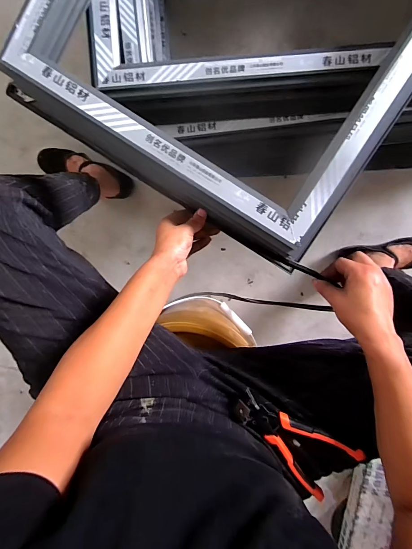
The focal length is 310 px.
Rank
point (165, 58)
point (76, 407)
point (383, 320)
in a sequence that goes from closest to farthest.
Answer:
point (76, 407) → point (383, 320) → point (165, 58)

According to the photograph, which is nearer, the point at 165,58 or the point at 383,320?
the point at 383,320

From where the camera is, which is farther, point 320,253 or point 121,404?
point 320,253

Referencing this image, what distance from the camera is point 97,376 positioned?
0.367m

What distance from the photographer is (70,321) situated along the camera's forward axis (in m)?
0.448

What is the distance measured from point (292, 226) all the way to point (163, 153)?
202 mm

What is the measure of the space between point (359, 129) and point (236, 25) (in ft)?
2.161

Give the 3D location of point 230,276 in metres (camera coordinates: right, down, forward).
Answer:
(0.070, 0.006, 0.913)

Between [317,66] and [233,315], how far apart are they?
0.513 m

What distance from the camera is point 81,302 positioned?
457 millimetres

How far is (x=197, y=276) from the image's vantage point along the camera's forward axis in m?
0.922

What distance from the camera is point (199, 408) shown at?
412 millimetres

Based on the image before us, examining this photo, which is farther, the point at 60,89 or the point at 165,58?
the point at 165,58

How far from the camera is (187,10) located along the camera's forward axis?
2.703 ft

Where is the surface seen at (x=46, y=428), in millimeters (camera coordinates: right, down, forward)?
(-156, 151, 307)

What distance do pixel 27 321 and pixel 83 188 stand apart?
338mm

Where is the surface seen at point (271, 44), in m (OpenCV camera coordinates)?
(0.175, -0.619, 0.845)

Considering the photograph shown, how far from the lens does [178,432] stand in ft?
1.100

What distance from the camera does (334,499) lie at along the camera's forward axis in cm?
93.1

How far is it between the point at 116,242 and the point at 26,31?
58.2 centimetres

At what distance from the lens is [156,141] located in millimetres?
426

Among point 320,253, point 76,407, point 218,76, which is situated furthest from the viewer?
point 320,253

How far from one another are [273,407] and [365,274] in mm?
222
